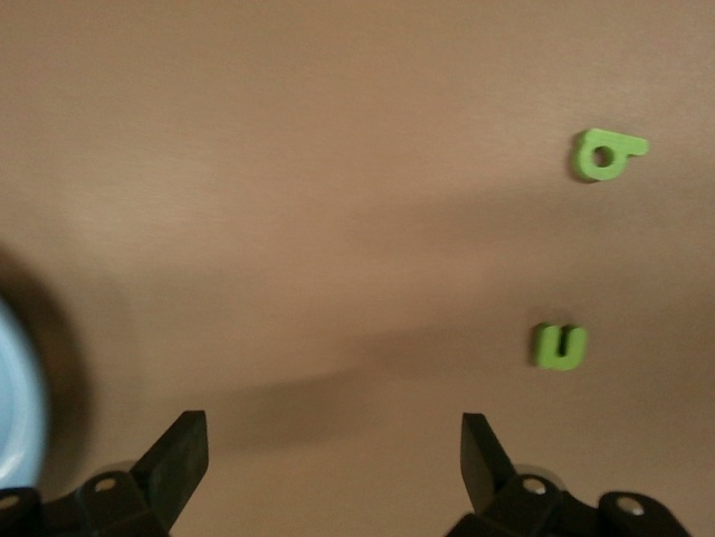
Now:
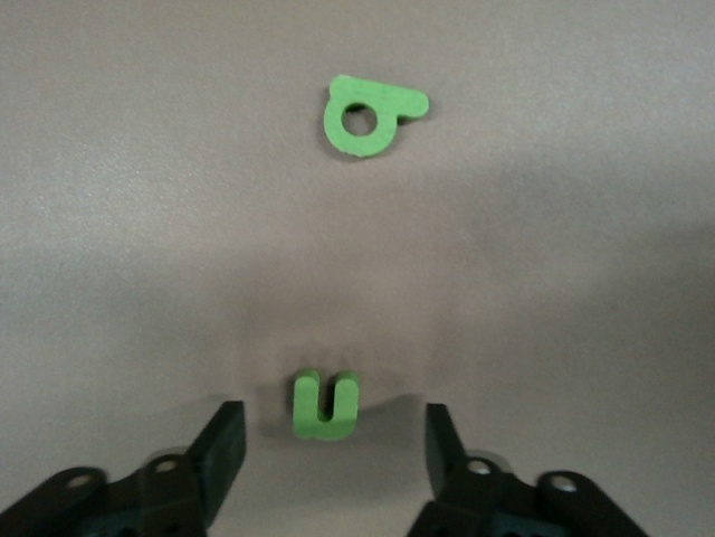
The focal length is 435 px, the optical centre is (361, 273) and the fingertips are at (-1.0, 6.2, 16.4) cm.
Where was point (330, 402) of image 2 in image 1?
[563, 344]
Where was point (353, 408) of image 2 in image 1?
[582, 348]
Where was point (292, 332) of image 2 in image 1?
[539, 297]
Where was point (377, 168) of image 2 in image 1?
[610, 188]
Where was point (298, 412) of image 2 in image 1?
[545, 349]
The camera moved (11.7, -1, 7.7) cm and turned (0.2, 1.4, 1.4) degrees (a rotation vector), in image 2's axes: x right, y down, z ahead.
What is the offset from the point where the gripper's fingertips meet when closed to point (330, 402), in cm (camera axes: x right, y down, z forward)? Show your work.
Same point in image 1: (563, 344)
Lens distortion: small
With the camera's turn undone = (563, 344) rotated by (-0.2, -1.4, -1.4) degrees = (552, 340)
Parallax in x = 552 - 330 = 222 px
Pixels from centre = 552 - 361 = 191 px
Depth = (focal length × move right - pixels from centre × move ahead) / parallax = (435 × 11.7 - 191 × 7.7) / 222 = (5089.5 - 1470.7) / 222 = 3618.8 / 222 = 16.3 cm
Right of the camera = (x - centre x) × depth / focal length = (330 - 361) × 16.3 / 435 = -1.2 cm
Down from the camera = (y - centre y) × depth / focal length = (402 - 273) × 16.3 / 435 = 4.8 cm
From the fingertips = (right, down, depth) - fingertips = (-1.2, 4.8, 16.3) - (-1.0, 6.2, 16.4) = (-0.2, -1.4, -0.1) cm
Would closing now pinch that exact spot? maybe
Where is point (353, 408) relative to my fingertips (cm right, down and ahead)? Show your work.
Same point in image 1: (582, 348)
Lens distortion: small
With the camera's turn undone = (582, 348) rotated by (-0.2, -1.4, -1.4) degrees = (571, 343)
Parallax in x = 571 - 353 = 218 px
Pixels from centre = 571 - 361 = 210 px
Depth = (focal length × move right - pixels from centre × move ahead) / parallax = (435 × 11.7 - 210 × 7.7) / 218 = (5089.5 - 1617) / 218 = 3472.5 / 218 = 15.9 cm
Right of the camera = (x - centre x) × depth / focal length = (353 - 361) × 15.9 / 435 = -0.3 cm
Down from the camera = (y - centre y) × depth / focal length = (408 - 273) × 15.9 / 435 = 4.9 cm
From the fingertips = (right, down, depth) - fingertips = (-0.3, 4.9, 15.9) - (-1.0, 6.2, 16.4) = (0.7, -1.3, -0.5) cm
Would closing now pinch that exact spot? maybe
